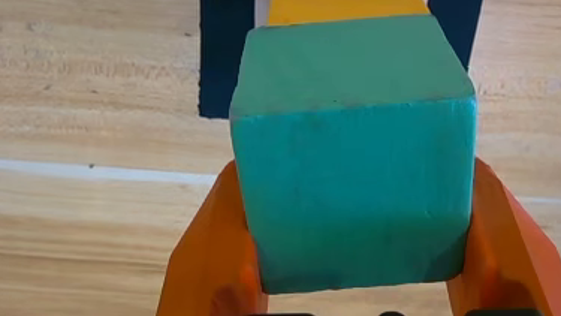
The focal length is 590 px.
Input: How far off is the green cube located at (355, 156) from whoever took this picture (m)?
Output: 0.100 m
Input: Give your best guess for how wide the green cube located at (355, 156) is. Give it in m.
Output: 0.040 m
